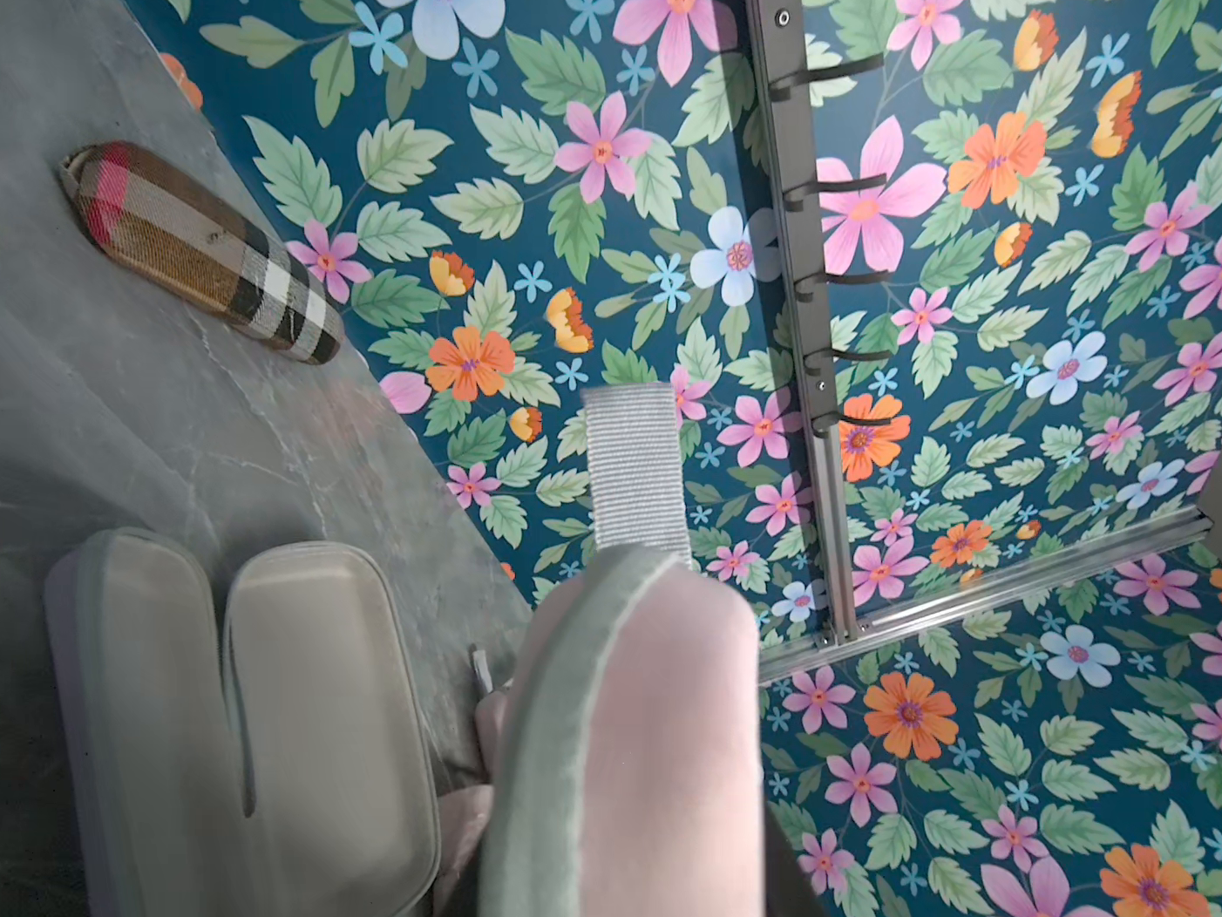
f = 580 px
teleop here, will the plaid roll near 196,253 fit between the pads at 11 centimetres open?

Yes

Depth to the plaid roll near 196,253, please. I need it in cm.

29.2 centimetres, roughly.

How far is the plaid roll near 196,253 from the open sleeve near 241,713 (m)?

It's about 0.212 metres.

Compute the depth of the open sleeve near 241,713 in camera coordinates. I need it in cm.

Maybe 27.1 centimetres.

